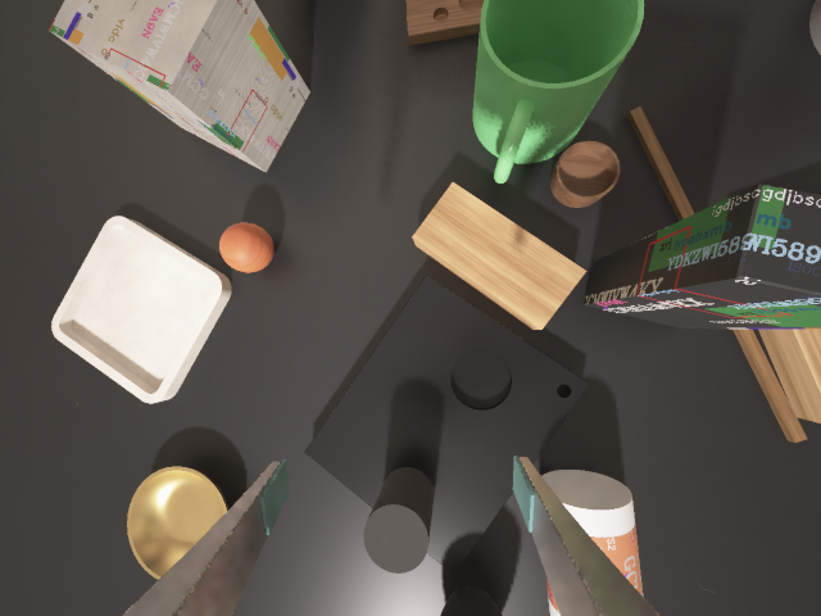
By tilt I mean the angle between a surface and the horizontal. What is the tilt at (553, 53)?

90 deg

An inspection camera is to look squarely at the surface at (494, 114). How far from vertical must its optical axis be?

90 deg

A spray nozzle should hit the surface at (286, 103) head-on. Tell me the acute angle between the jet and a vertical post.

90 deg

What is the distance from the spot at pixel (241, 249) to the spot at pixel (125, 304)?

0.148 m

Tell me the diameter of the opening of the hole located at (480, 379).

0.044 m

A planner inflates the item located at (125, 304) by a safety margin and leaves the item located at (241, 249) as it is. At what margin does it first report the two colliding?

0.019 m

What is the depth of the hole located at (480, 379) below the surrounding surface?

0.006 m

